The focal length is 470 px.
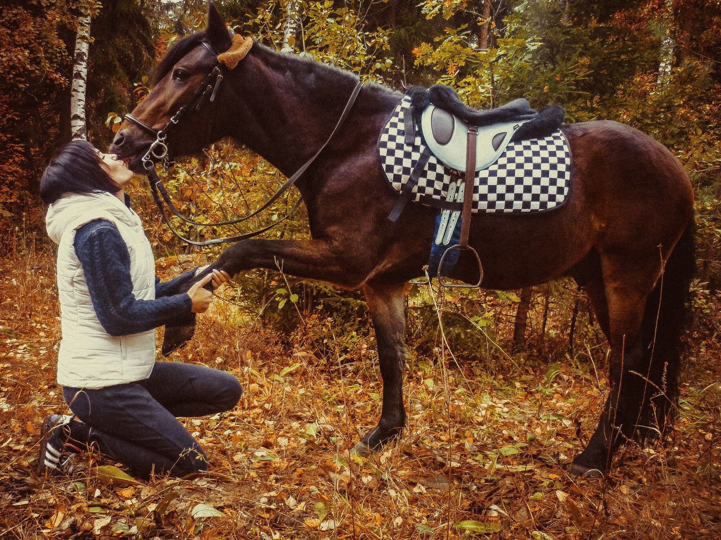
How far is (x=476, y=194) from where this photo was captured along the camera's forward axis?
267 centimetres

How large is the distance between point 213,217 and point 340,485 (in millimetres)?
3760

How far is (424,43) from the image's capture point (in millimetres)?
5027

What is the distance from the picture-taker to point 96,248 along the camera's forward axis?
2297 mm

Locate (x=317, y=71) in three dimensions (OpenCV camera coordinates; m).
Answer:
(-0.27, -1.23, 2.89)

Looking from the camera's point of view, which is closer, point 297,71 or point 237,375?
point 297,71

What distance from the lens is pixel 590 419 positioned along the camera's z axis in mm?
3896

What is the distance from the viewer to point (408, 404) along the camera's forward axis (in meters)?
4.05

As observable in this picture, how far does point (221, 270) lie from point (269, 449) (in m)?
1.38

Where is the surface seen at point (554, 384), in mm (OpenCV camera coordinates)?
(2142, 1258, 5176)

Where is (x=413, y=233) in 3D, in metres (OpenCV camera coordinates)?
(0.31, -0.21, 2.76)

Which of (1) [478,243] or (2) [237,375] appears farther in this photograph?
(2) [237,375]

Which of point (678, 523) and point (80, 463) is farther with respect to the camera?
point (80, 463)

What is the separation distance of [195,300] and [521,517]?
6.71 ft

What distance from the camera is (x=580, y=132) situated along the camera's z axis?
294 cm

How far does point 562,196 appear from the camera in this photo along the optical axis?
2.73 metres

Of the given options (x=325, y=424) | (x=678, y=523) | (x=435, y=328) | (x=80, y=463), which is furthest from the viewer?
(x=435, y=328)

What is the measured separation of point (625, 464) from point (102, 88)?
38.4 feet

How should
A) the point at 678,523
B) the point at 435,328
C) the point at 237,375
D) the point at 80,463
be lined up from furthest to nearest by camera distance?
the point at 435,328
the point at 237,375
the point at 80,463
the point at 678,523

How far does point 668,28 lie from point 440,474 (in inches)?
351

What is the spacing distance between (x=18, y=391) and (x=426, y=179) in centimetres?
360

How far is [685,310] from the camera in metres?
3.16

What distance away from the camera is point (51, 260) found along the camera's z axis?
26.2 ft
